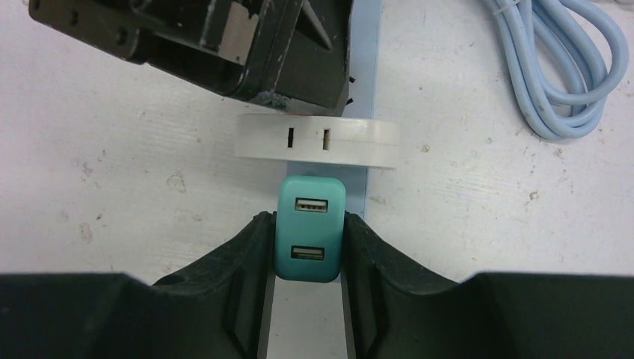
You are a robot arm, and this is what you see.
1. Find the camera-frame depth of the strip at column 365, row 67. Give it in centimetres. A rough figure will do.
18cm from the camera.
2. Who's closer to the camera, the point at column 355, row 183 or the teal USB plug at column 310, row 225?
Looks like the teal USB plug at column 310, row 225.
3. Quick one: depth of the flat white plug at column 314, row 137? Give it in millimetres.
Somewhere near 124mm.
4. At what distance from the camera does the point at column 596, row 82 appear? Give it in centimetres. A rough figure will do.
Close to 20cm.
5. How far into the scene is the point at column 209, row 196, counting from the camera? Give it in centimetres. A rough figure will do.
It's roughly 19cm from the lens.
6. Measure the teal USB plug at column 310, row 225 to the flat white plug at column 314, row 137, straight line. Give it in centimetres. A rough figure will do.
The distance is about 3cm.
